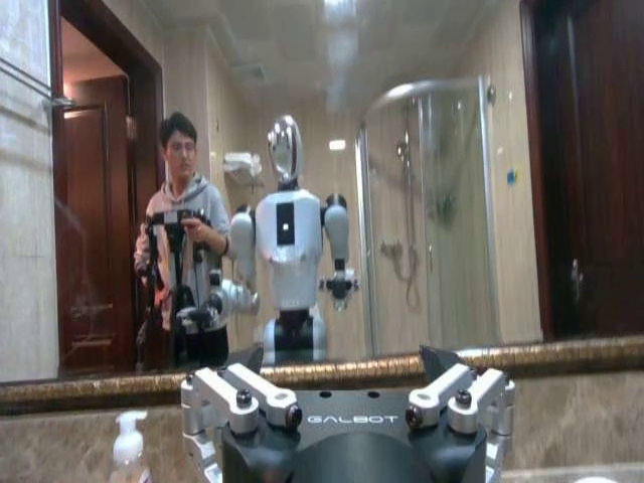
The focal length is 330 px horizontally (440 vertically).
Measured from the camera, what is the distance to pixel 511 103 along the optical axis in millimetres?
1706

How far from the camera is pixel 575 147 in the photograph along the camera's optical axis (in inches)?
53.45

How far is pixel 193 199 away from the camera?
60.76 inches

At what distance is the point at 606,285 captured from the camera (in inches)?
49.12

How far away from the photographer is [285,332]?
1186mm

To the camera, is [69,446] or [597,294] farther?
[597,294]

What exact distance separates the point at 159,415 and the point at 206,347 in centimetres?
98.1

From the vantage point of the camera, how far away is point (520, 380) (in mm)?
518

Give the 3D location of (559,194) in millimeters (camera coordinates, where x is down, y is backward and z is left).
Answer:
(-157, -1432, -1001)

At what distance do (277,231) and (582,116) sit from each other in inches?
49.50

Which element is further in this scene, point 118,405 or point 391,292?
point 391,292

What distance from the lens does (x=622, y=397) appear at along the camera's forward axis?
506mm

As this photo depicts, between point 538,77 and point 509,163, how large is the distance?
35.3cm

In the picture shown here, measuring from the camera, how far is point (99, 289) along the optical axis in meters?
1.70

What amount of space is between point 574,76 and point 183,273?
176.1cm

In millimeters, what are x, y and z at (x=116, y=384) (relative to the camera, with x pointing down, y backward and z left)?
(183, -553, 366)

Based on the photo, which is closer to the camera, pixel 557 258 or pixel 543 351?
pixel 543 351
